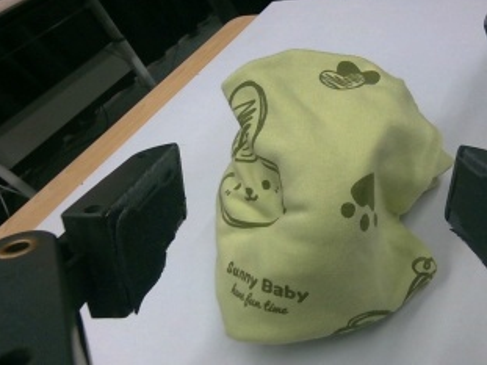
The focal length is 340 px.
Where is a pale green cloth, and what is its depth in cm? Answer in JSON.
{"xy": [323, 262], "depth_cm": 15.1}
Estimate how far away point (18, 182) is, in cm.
140.0
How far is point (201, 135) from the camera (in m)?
0.356
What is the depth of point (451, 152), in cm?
24.1
